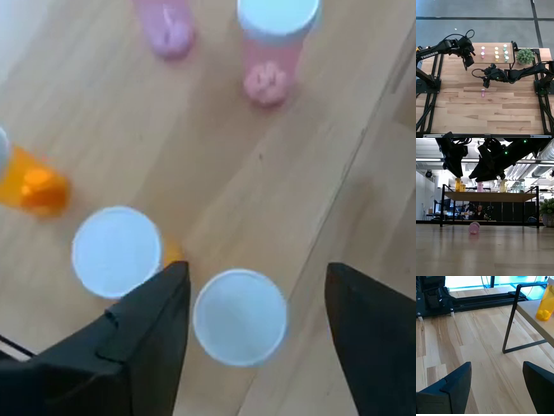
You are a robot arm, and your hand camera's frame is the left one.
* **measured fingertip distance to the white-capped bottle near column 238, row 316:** 13 millimetres
